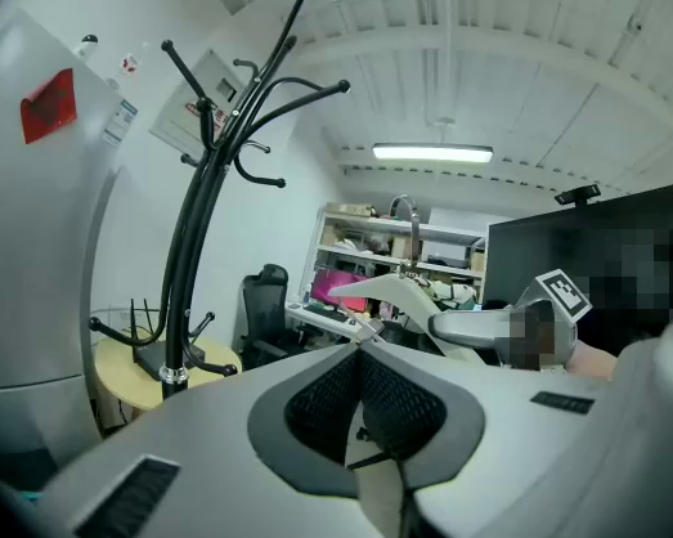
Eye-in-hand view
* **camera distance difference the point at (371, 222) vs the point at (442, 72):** 4 feet
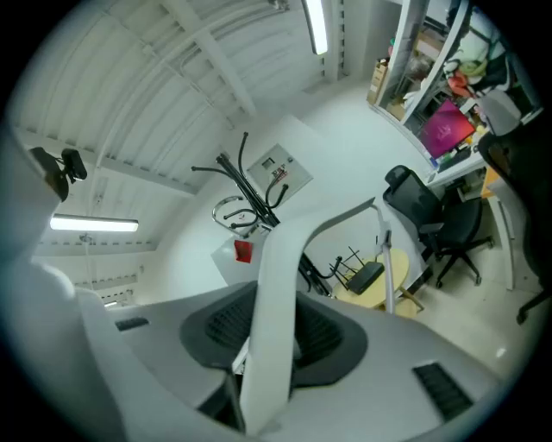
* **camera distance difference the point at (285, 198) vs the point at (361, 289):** 2 feet
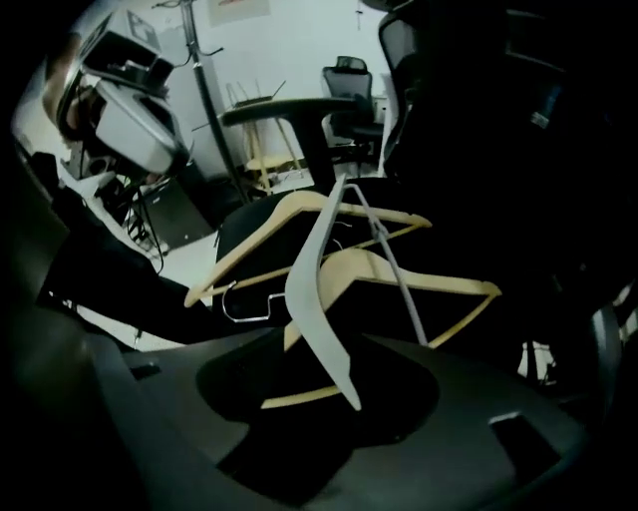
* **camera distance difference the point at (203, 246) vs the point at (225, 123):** 3 feet
